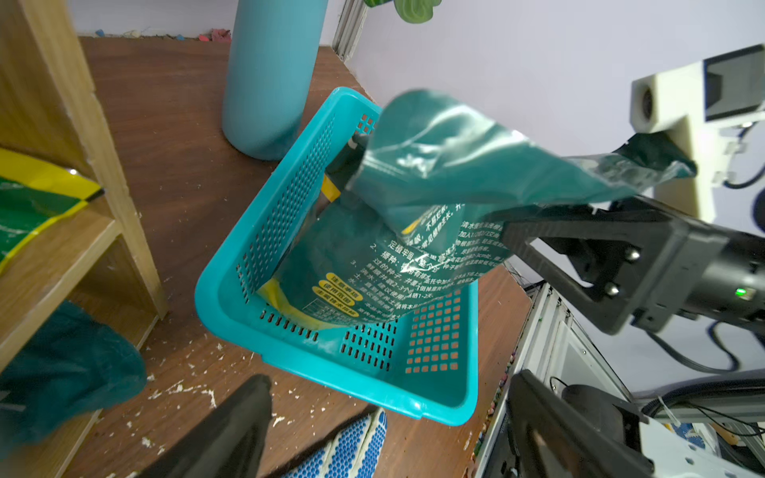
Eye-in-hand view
Operator: Where's the pale blue vase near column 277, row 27 relative to you, gripper frame, all three ways? Roughly is fine. Write numbers in words.
Robot: Left eleven centimetres, up fourteen centimetres, forward twenty-six centimetres.
Operator: left or right to line up w/ the basket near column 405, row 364?
Robot: Right.
Operator: How far forward, along the gripper's axis, is the basket from the tips of the jaws? Roughly is fine. Write numbers in words.
Robot: Sixteen centimetres.
